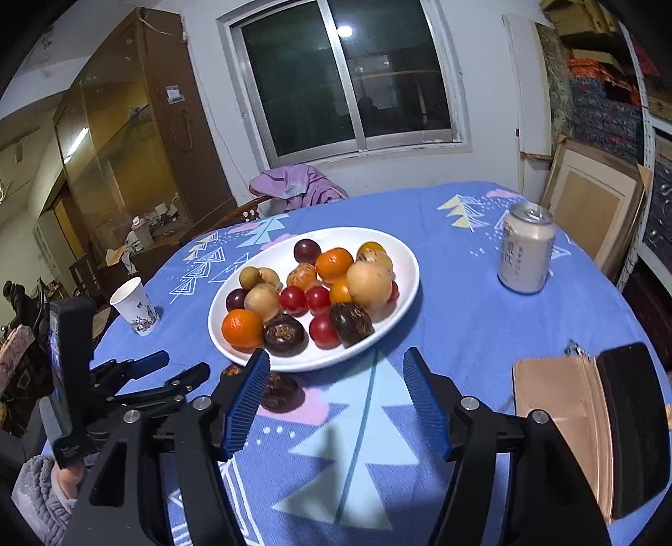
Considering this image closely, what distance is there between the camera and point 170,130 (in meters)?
0.873

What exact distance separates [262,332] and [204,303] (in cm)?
19.5

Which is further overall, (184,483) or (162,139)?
(162,139)

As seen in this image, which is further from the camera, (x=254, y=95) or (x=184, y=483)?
(x=254, y=95)

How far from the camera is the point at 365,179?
50.38 inches

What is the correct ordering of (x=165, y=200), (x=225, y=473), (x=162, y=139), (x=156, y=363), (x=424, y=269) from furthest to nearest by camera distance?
(x=165, y=200), (x=162, y=139), (x=424, y=269), (x=156, y=363), (x=225, y=473)

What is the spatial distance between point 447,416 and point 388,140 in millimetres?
1448

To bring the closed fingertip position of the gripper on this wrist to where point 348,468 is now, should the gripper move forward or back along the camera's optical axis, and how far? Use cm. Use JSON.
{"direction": "forward", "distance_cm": 2.7}

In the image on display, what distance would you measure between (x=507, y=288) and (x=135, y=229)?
1527 millimetres

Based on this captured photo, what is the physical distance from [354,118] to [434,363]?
4.493 ft

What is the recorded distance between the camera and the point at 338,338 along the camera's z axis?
236 millimetres

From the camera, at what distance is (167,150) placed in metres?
0.885

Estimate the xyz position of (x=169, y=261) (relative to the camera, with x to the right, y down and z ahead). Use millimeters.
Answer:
(-448, -66, 584)

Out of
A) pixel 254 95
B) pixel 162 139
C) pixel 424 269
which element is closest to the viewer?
pixel 424 269

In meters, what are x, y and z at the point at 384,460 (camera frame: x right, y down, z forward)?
(0.034, 0.125, 0.155)

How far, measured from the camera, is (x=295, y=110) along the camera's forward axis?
4.008ft

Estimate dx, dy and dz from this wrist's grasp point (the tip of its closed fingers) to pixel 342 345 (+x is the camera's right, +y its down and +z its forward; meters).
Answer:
(0.004, 0.019, 0.112)

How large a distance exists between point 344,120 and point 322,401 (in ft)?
4.684

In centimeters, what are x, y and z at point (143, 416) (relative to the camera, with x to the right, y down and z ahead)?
(-6.7, 4.5, 6.2)

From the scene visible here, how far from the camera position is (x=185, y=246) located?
0.641 m

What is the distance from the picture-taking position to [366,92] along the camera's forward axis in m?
1.089

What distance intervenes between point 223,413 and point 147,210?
1.876 m

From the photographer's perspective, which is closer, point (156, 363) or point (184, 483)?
point (184, 483)

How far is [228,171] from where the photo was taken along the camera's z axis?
4.386 ft

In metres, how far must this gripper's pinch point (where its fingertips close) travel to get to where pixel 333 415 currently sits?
0.097

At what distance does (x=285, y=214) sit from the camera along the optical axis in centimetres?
58.4

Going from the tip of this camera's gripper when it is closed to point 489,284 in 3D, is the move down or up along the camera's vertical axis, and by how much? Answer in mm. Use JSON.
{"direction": "up", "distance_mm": 40}
